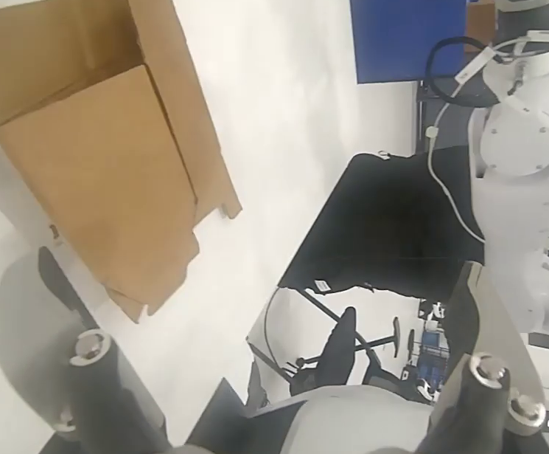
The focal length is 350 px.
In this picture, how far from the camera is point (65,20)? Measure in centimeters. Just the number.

16.6

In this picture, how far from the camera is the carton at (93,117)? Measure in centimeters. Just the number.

16.0

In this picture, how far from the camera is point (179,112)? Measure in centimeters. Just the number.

21.2

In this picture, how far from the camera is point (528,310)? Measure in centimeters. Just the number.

50.6

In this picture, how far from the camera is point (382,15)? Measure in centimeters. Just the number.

62.7

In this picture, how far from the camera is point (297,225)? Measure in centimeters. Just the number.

44.4

